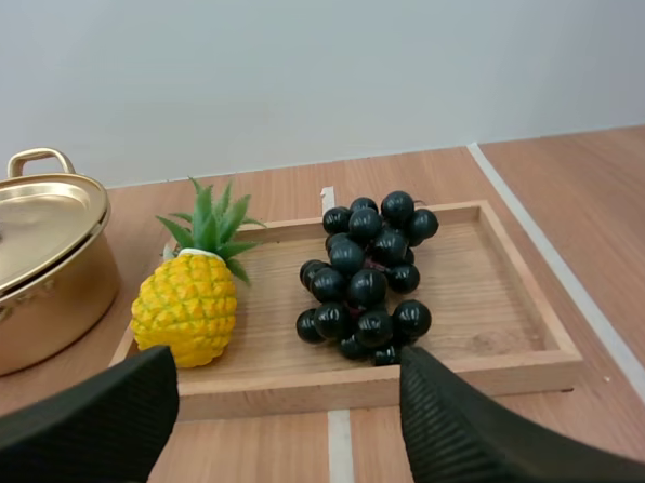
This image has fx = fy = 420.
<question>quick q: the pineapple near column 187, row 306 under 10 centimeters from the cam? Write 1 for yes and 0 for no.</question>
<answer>0</answer>
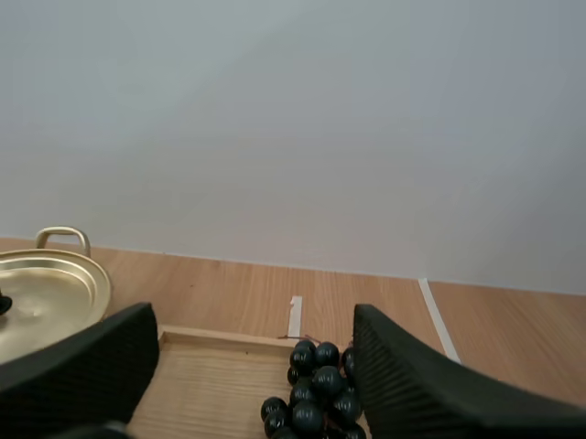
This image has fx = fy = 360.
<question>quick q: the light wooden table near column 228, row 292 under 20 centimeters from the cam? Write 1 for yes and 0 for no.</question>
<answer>0</answer>
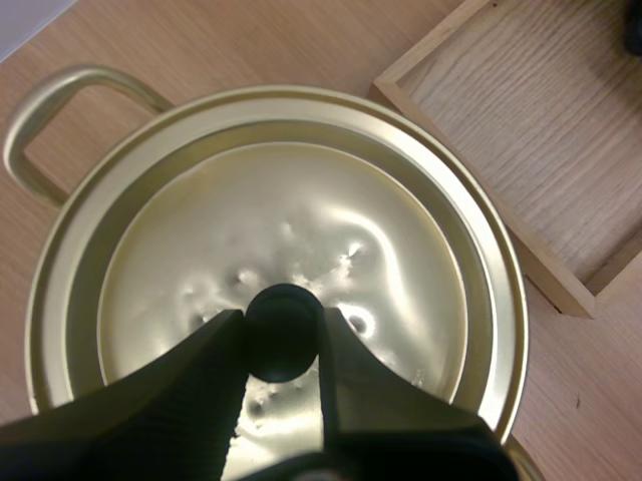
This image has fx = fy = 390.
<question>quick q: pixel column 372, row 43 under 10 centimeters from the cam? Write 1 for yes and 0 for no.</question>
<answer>0</answer>
